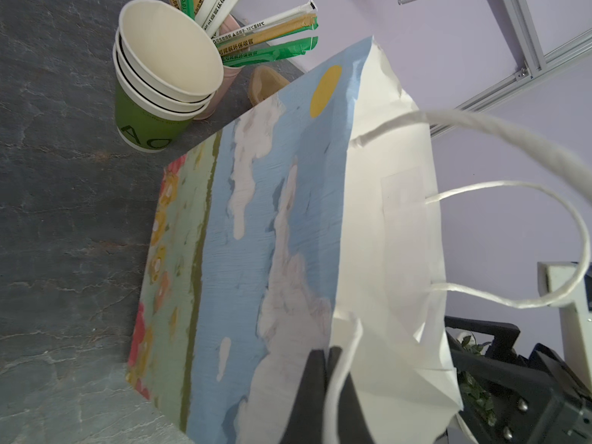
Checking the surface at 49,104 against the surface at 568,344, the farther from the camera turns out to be the surface at 49,104.
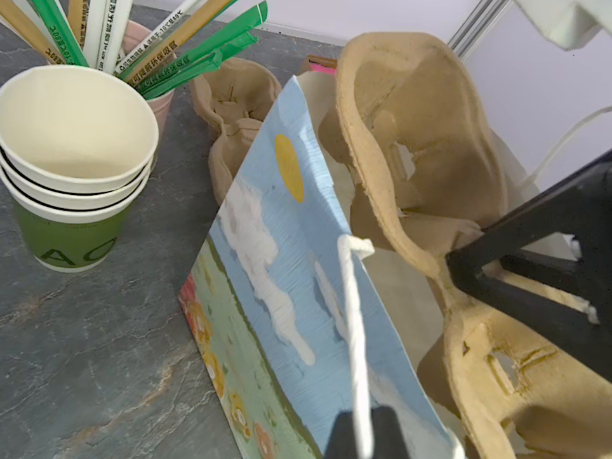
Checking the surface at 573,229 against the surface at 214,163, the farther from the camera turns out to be the surface at 214,163.
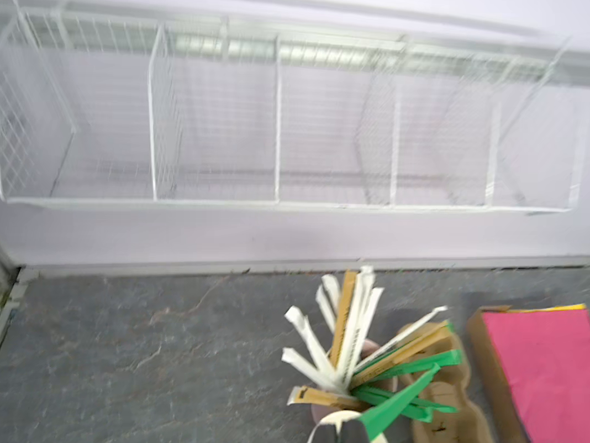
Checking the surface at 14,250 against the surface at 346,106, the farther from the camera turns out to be the surface at 14,250.
